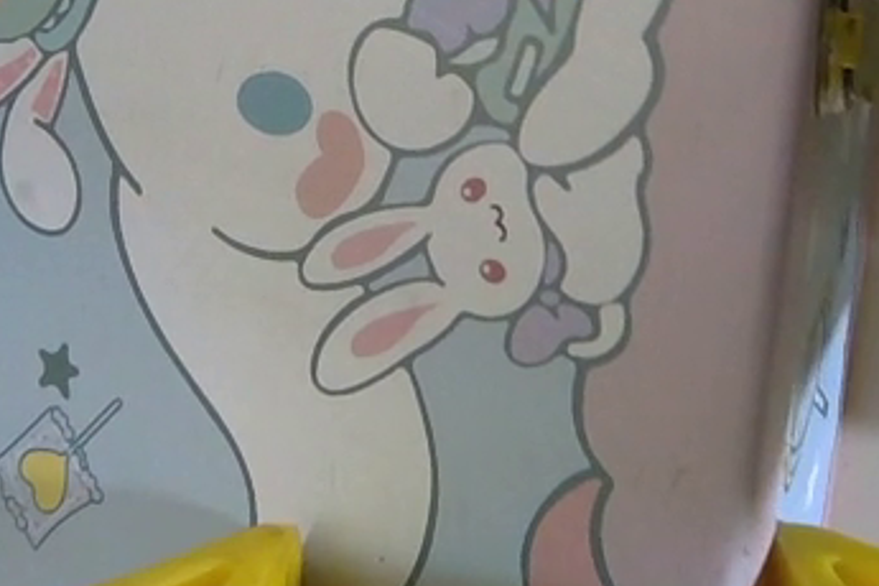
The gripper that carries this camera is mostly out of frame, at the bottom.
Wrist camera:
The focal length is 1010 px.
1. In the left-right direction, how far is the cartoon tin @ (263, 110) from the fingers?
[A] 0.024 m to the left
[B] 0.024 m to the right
[A]
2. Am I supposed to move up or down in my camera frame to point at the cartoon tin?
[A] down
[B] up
[B]
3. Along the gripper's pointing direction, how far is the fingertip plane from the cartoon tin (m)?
0.013 m
